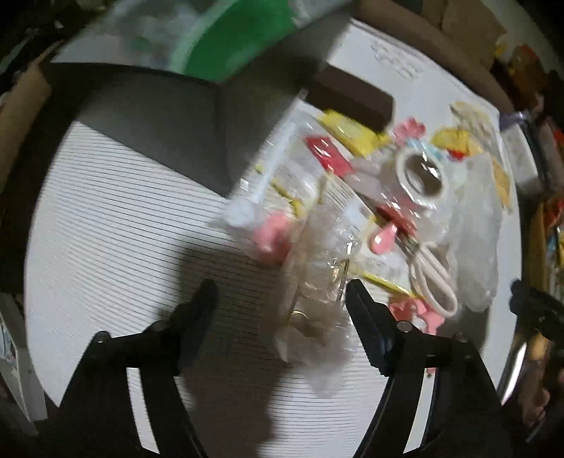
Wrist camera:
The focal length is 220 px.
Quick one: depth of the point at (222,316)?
160 millimeters.
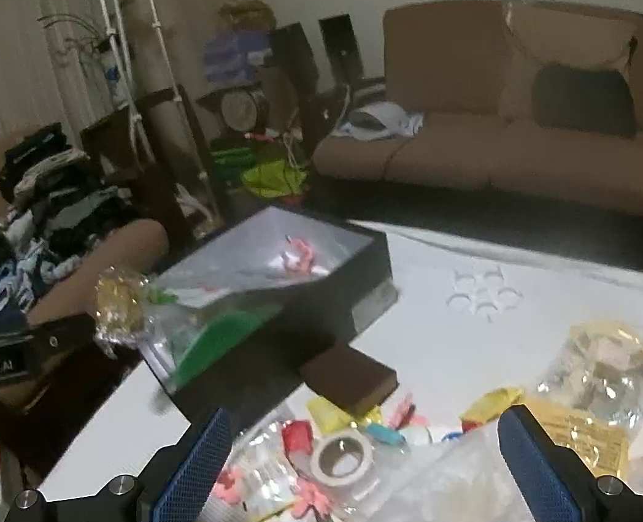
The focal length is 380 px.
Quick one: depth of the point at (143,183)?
1055 millimeters.
